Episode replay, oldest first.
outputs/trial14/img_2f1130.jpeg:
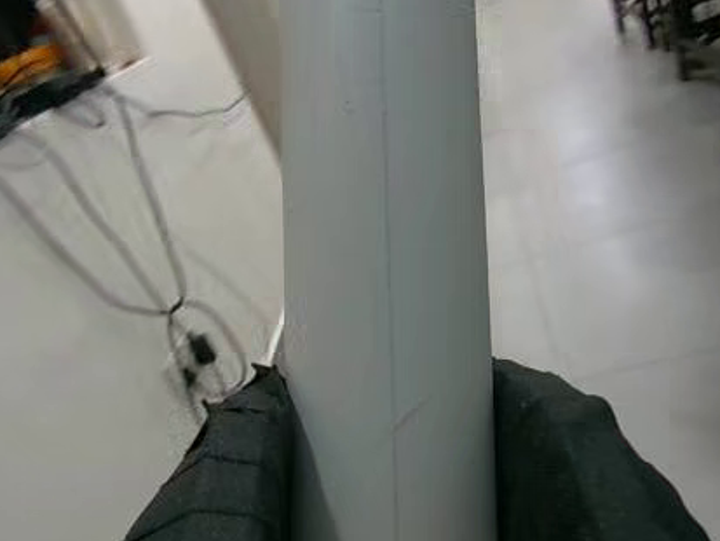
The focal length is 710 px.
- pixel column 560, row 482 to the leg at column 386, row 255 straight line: 3.3 centimeters
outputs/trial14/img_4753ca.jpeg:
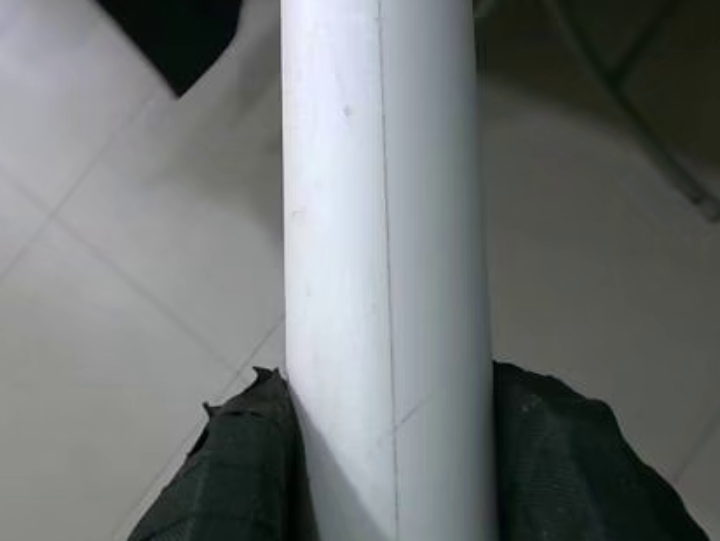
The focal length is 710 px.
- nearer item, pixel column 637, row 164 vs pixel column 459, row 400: pixel column 459, row 400
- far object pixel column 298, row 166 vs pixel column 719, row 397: pixel column 719, row 397
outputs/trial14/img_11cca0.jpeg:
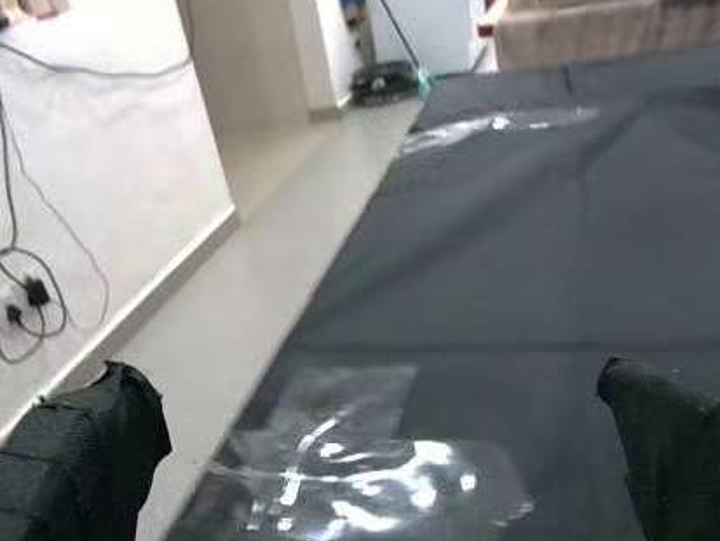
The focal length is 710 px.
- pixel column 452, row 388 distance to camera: 29.0 centimeters
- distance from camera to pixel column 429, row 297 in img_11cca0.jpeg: 36.3 centimeters
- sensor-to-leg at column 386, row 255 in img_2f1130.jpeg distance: 8.8 centimeters
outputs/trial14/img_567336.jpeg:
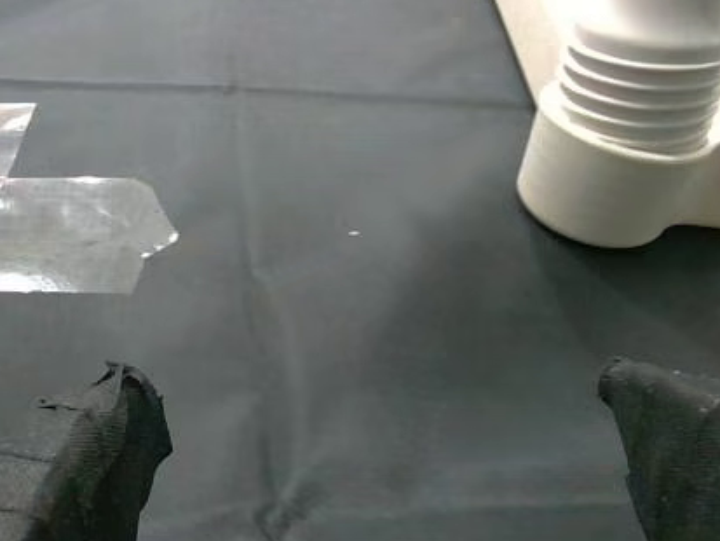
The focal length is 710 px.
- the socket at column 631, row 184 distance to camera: 20.7 centimeters
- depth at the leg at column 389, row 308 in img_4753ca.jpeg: 8.7 centimeters
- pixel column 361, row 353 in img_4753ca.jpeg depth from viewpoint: 8.5 centimeters
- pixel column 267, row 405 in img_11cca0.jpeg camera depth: 30.3 centimeters
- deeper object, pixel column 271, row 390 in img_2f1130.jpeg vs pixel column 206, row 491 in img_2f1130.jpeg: pixel column 271, row 390 in img_2f1130.jpeg
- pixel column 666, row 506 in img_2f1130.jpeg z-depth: 6.4 centimeters
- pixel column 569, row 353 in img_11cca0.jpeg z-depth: 29.7 centimeters
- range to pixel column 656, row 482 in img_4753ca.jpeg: 6.8 centimeters
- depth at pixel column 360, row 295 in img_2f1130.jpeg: 8.7 centimeters
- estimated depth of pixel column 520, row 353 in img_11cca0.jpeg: 30.3 centimeters
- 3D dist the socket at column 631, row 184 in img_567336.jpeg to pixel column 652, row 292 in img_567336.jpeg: 3.3 centimeters
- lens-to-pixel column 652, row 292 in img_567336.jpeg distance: 21.4 centimeters
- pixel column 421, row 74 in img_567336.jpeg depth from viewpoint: 30.8 centimeters
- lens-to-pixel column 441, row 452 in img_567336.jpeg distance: 16.2 centimeters
